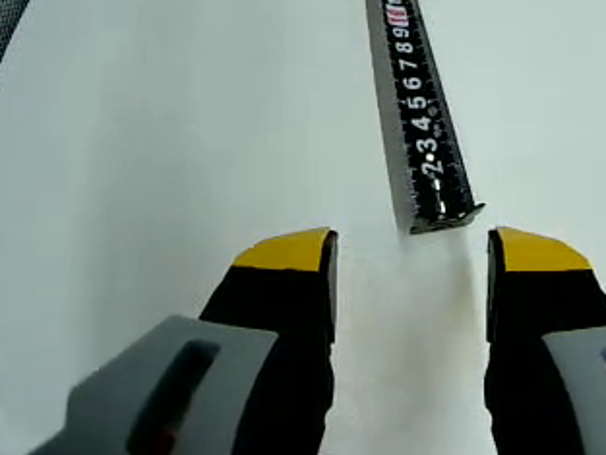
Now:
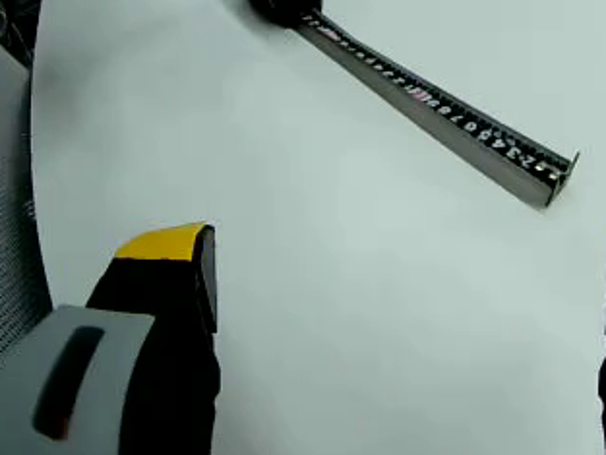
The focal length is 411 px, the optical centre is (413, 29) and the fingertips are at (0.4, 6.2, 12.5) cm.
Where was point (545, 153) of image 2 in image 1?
[459, 172]
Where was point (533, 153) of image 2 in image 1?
[446, 163]
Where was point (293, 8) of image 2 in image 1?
out of view
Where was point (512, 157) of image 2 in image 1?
[418, 150]
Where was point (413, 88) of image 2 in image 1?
[398, 5]
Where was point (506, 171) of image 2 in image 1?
[400, 163]
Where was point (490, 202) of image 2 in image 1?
[369, 191]
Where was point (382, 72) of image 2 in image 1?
out of view
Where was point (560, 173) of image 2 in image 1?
[451, 211]
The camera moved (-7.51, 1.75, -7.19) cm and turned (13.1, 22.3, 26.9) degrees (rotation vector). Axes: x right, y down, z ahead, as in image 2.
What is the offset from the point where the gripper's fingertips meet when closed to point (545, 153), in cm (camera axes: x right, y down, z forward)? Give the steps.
In image 1: (459, 172)
Lens distortion: large, but it has little effect on this depth
With the camera's turn undone = (459, 172) rotated by (-13.1, -22.3, -26.9) degrees = (390, 283)
Parallax in x = 390 - 545 = -155 px
Pixels from centre = 390 - 413 = -23 px
Depth = (focal length × move right - pixels from centre × move ahead) / parallax = (411 × (-7.51) - (-23) × (-7.19)) / (-155) = (-3086.61 - 165.37) / (-155) = -3251.98 / (-155) = 21.0 cm
Right of the camera ≈ 7.3 cm
Down from the camera ≈ 6.8 cm
From the fingertips = (right, down, depth) - fingertips = (7.3, 6.8, 21.0) - (0.4, 6.2, 12.5) = (6.9, 0.6, 8.5) cm
Between the fingers? no
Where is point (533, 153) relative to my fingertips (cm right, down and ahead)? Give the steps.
In image 1: (446, 163)
Lens distortion: small
With the camera's turn undone = (446, 163) rotated by (-13.1, -22.3, -26.9) degrees = (373, 283)
Parallax in x = 373 - 533 = -160 px
Pixels from centre = 373 - 413 = -40 px
Depth = (focal length × move right - pixels from centre × move ahead) / parallax = (411 × (-7.51) - (-40) × (-7.19)) / (-160) = (-3086.61 - 287.6) / (-160) = -3374.21 / (-160) = 21.1 cm
Right of the camera ≈ 6.6 cm
Down from the camera ≈ 6.8 cm
From the fingertips = (right, down, depth) - fingertips = (6.6, 6.8, 21.1) - (0.4, 6.2, 12.5) = (6.2, 0.6, 8.6) cm
Between the fingers? no
